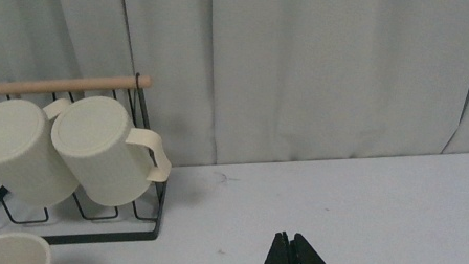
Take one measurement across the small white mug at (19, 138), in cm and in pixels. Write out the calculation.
Physical size ≈ 11.1 cm
Edge pixels: (15, 99), (26, 202)
Size in pixels = √((26 - 15)² + (202 - 99)²) = 104 px
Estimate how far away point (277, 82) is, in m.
0.532
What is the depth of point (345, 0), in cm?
46.8
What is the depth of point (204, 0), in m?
0.469
